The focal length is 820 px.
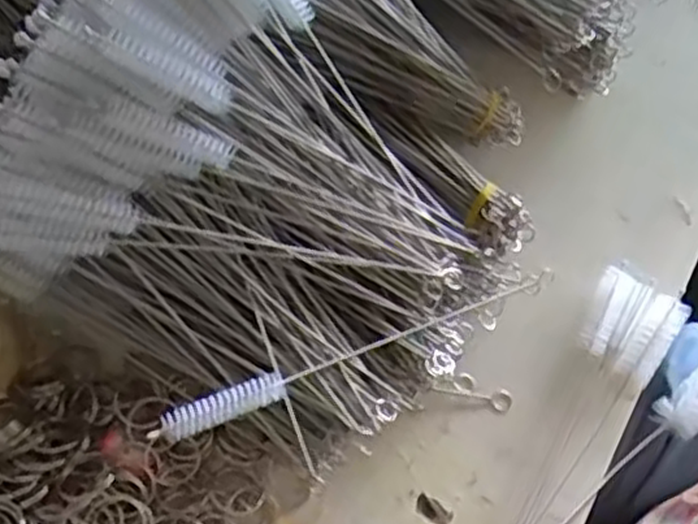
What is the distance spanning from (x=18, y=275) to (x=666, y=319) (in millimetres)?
305

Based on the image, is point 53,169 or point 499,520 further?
point 499,520

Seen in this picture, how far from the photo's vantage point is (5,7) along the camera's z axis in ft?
1.271

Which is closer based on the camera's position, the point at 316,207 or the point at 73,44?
the point at 73,44

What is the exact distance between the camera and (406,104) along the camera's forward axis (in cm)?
41.4

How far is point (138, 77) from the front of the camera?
300 millimetres

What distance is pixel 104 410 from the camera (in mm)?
382

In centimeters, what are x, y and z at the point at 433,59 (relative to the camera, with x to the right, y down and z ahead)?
(4.2, -9.9, 39.9)

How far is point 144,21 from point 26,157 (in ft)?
0.230

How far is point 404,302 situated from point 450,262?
30 millimetres

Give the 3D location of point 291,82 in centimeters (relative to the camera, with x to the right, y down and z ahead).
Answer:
(-2.3, -7.4, 34.1)

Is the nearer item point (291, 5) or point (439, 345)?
point (291, 5)

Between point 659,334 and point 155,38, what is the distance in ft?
0.909

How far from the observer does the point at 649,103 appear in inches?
18.15

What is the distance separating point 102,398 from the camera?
38.9 centimetres

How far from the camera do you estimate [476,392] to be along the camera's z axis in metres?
0.403

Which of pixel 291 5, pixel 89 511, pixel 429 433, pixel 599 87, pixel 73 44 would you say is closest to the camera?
pixel 73 44

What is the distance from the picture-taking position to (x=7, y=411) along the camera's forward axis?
376 millimetres

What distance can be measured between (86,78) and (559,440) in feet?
0.895

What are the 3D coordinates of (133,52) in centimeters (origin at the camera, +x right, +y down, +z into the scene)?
(-7.7, -7.5, 30.0)

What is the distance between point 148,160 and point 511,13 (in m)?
0.217

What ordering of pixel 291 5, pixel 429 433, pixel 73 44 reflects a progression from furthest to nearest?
1. pixel 429 433
2. pixel 291 5
3. pixel 73 44

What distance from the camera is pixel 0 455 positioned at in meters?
0.358
